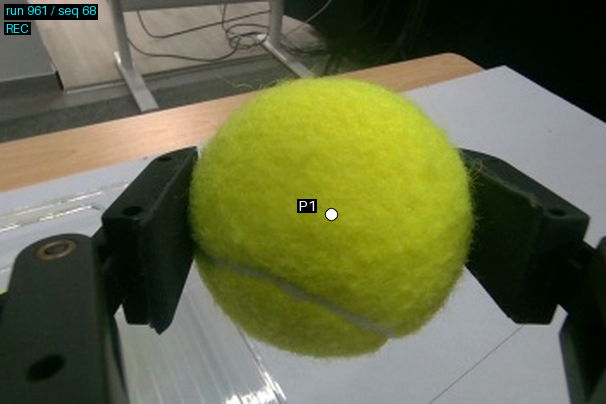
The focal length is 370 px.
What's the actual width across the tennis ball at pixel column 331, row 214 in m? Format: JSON {"estimate_m": 0.069}
